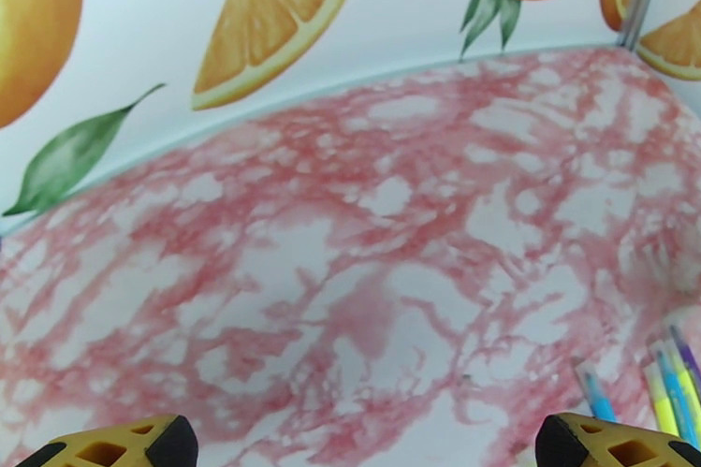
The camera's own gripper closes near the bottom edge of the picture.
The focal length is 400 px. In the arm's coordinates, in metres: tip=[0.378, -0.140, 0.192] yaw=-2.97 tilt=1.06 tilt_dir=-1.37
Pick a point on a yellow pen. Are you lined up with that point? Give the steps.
Yellow pen: at (684, 379)
Going straight down, the gripper lands at: (377, 465)
Gap right in the image ≈ 0.279 m
Gap up in the image ≈ 0.029 m
Image right, in the arm's axes = (cos(yaw), sin(yaw)) = (cos(-2.97), sin(-2.97)) = (-0.985, -0.171)
Image up, in the arm's axes = (-sin(yaw), cos(yaw)) = (0.171, -0.985)
Move = gap right · image right + gap up · image up = 0.279 · (-0.985, -0.171) + 0.029 · (0.171, -0.985) = (-0.270, -0.076) m
Goal = tip + move = (0.378, -0.140) + (-0.270, -0.076) = (0.108, -0.216) m
Length of the move = √((-0.270)² + (-0.076)²) = 0.280 m
Lined up (within 0.02 m)? 0.280 ≥ 0.02, so no
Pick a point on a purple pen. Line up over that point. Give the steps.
Purple pen: at (684, 349)
Going straight down, the gripper lands at: (377, 465)
Gap right in the image ≈ 0.298 m
Gap up in the image ≈ 0.060 m
Image right, in the arm's axes = (cos(yaw), sin(yaw)) = (cos(-2.97), sin(-2.97)) = (-0.985, -0.171)
Image up, in the arm's axes = (-sin(yaw), cos(yaw)) = (0.171, -0.985)
Move = gap right · image right + gap up · image up = 0.298 · (-0.985, -0.171) + 0.060 · (0.171, -0.985) = (-0.283, -0.110) m
Goal = tip + move = (0.378, -0.140) + (-0.283, -0.110) = (0.095, -0.250) m
Length of the move = √((-0.283)² + (-0.110)²) = 0.304 m
Lined up before moving (within 0.02 m)? 0.304 ≥ 0.02, so no
